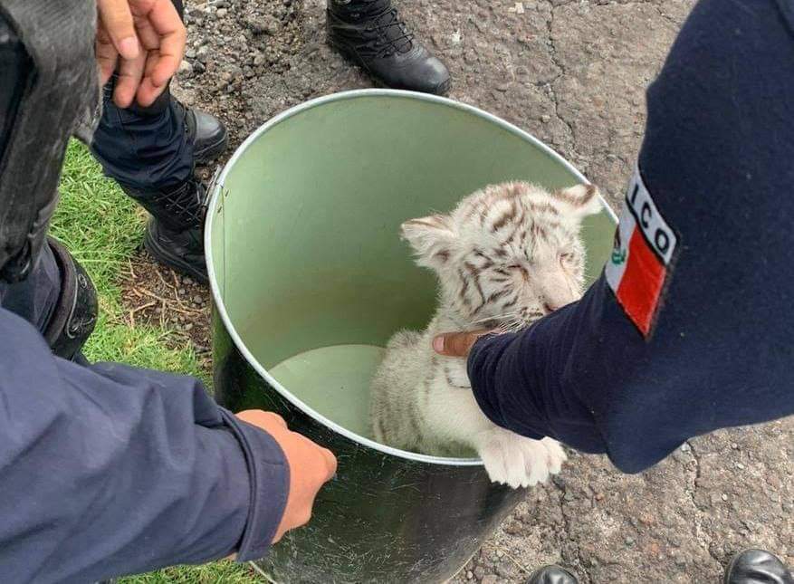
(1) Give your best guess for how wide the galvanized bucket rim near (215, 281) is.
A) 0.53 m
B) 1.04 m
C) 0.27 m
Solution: A
